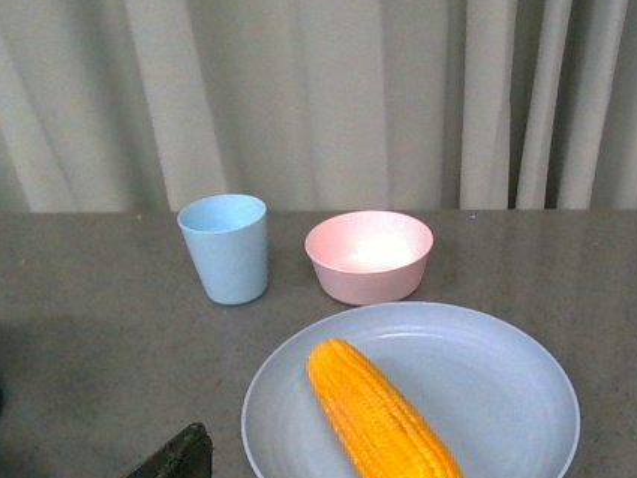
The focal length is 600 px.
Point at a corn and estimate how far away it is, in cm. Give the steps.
Pixel: (403, 462)
Opposite edges: (347, 452), (416, 410)
Size in the image = √((416 - 347)² + (452 - 410)²) = 81 px
Physical size ≈ 4.9 cm
Depth = focal length × physical size / size in the image = 600 × 4.9 / 81 = 36.3 cm
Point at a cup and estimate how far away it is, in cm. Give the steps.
Pixel: (218, 215)
Opposite edges: (221, 195), (225, 305)
Size in the image = √((225 - 221)² + (305 - 195)²) = 110 px
Physical size ≈ 10.5 cm
Depth = focal length × physical size / size in the image = 600 × 10.5 / 110 = 57.3 cm
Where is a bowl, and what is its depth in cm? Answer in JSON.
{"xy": [367, 255], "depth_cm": 61.3}
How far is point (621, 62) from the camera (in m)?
0.630
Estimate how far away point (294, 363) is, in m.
0.448
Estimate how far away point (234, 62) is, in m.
0.651
